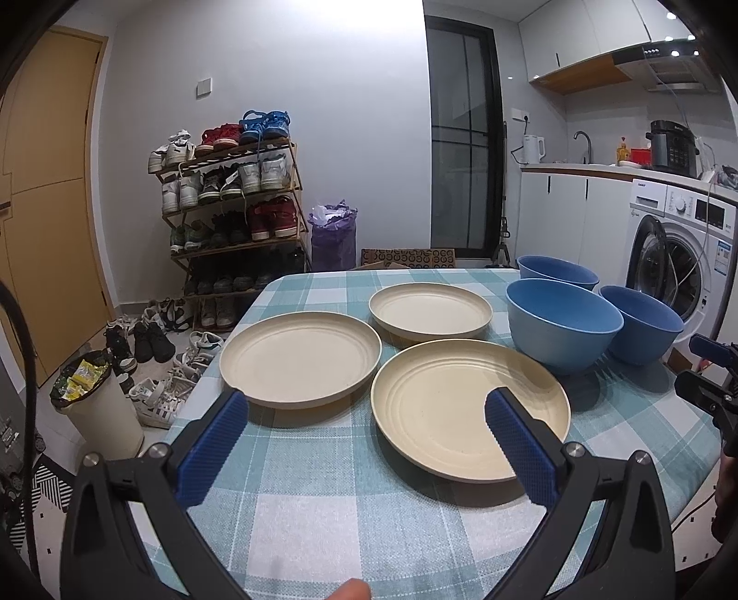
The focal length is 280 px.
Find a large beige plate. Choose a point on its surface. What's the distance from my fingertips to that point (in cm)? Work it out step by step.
Where the fingertips would meet: pixel (366, 380), depth ≈ 13.1 cm
Large beige plate: pixel (413, 311), depth ≈ 47.4 cm
Ahead = object depth - fingertip depth = 47.4 - 13.1 = 34.3 cm
Right of the fingertips ≈ 7.9 cm
Down from the fingertips ≈ -2.7 cm
Total distance = √(ahead² + right² + down²) = √(34.3² + 7.9² + (-2.7)²) = 35.3 cm
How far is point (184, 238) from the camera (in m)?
1.088
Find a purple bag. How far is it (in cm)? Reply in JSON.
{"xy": [334, 221], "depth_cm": 104.5}
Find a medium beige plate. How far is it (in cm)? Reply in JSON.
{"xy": [295, 359], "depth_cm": 34.5}
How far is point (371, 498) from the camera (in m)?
0.180
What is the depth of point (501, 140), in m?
1.747
